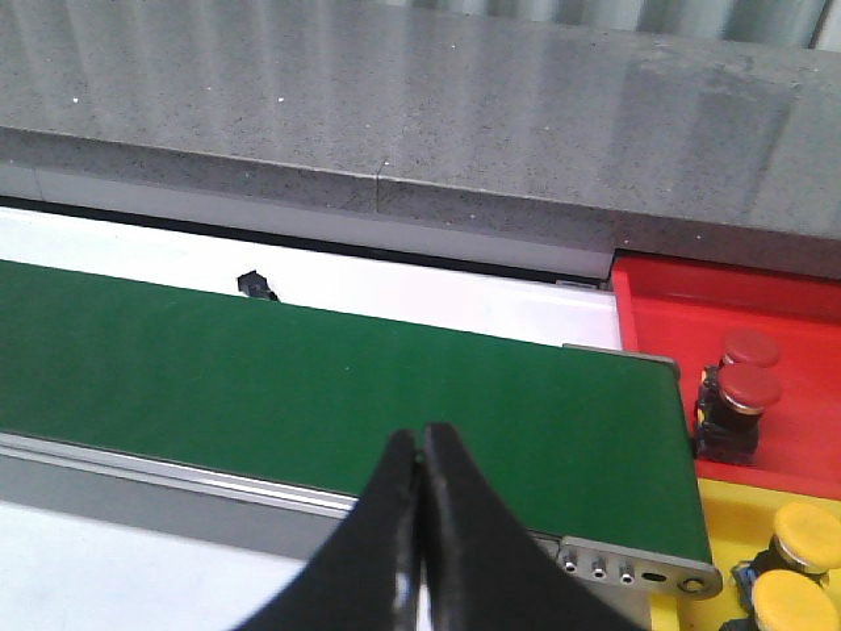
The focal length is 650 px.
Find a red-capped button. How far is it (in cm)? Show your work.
Pixel: (752, 387)
Edge pixels: (720, 386), (781, 386)
Size in the image = 781 - 720 = 61 px
Actual size ≈ 3.8 cm
Distance from the camera = focal length · actual size / size in the image = 650 · 3.8 / 61 = 40.5 cm
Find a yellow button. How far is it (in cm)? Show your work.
Pixel: (790, 604)
Edge pixels: (753, 600), (829, 600)
Size in the image = 829 - 753 = 76 px
Actual size ≈ 3.5 cm
Distance from the camera = focal length · actual size / size in the image = 650 · 3.5 / 76 = 29.9 cm
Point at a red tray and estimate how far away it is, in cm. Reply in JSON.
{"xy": [678, 305], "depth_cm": 60.4}
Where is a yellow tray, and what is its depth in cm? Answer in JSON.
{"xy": [740, 512], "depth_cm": 40.6}
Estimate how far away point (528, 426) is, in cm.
39.1
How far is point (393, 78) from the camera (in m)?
0.790
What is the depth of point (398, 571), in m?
0.071
